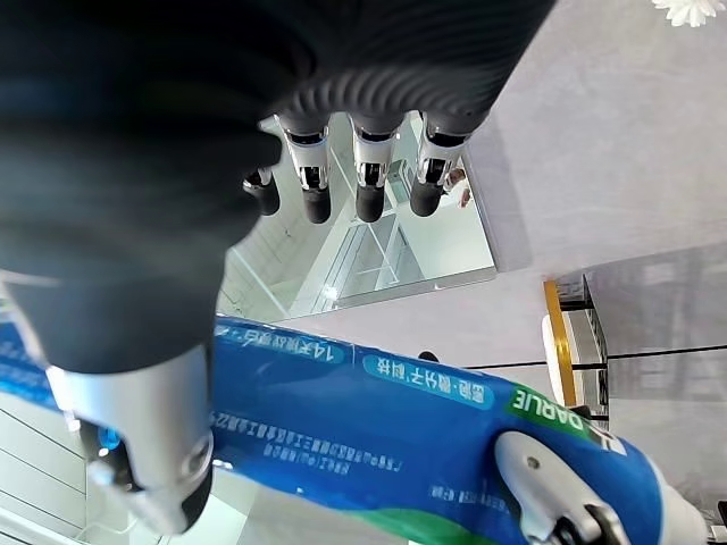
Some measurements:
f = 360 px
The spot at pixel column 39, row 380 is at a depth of 13 centimeters.
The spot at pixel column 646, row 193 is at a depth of 41 centimeters.
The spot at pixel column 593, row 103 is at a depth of 37 centimeters.
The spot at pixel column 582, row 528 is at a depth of 10 centimeters.
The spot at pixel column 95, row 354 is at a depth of 6 centimeters.
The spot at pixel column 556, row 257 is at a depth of 49 centimeters.
